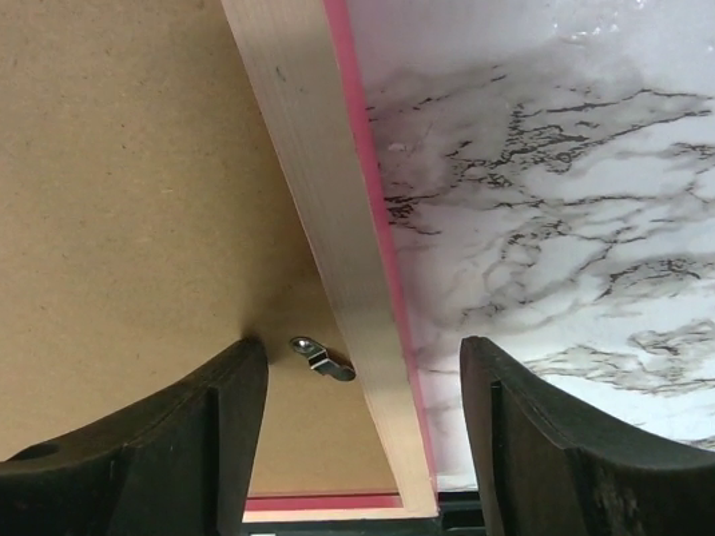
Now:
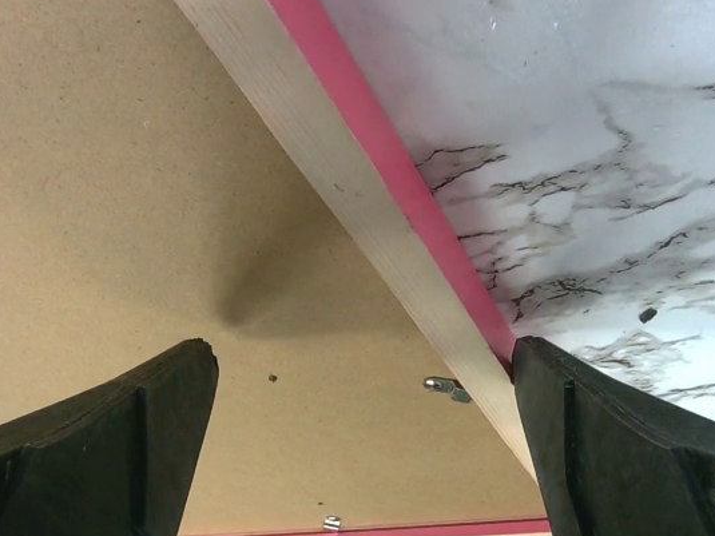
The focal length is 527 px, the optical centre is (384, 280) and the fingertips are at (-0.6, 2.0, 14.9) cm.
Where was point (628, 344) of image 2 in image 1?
[689, 332]
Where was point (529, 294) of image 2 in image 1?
[632, 272]
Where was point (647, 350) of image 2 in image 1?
[700, 340]
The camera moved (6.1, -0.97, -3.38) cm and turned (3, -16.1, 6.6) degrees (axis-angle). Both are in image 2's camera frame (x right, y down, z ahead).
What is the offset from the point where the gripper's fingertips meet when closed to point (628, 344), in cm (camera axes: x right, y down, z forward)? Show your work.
In image 1: (689, 332)
Lens distortion: small
With the camera's turn undone = (689, 332) rotated by (-3, 16.1, -6.6) degrees = (943, 322)
Parallax in x = 943 - 628 = 315 px
Pixels from centre = 943 - 384 = 559 px
Depth = (focal length · move right - pixels from centre · move ahead) / parallax = (527 · 6.1 - 559 · (-3.38)) / 315 = (3214.7 - (-1889.42)) / 315 = 5104.12 / 315 = 16.2 cm
Right of the camera = (x - centre x) · depth / focal length = (628 - 384) · 16.2 / 527 = 7.5 cm
Down from the camera = (y - centre y) · depth / focal length = (344 - 280) · 16.2 / 527 = 2.0 cm
Offset = (right, down, depth) - fingertips = (7.5, 2.0, 16.2) - (-0.6, 2.0, 14.9) = (8.1, 0.0, 1.3) cm
Between the fingers? no
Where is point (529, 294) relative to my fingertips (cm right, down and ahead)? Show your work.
In image 1: (632, 272)
Lens distortion: small
With the camera's turn undone = (632, 272) rotated by (-3, 16.1, -6.6) degrees = (845, 257)
Parallax in x = 845 - 529 = 316 px
Pixels from centre = 845 - 384 = 461 px
Depth = (focal length · move right - pixels from centre · move ahead) / parallax = (527 · 6.1 - 461 · (-3.38)) / 316 = (3214.7 - (-1558.18)) / 316 = 4772.88 / 316 = 15.1 cm
Right of the camera = (x - centre x) · depth / focal length = (529 - 384) · 15.1 / 527 = 4.2 cm
Down from the camera = (y - centre y) · depth / focal length = (294 - 280) · 15.1 / 527 = 0.4 cm
Offset = (right, down, depth) - fingertips = (4.2, 0.4, 15.1) - (-0.6, 2.0, 14.9) = (4.8, -1.6, 0.2) cm
Between the fingers? maybe
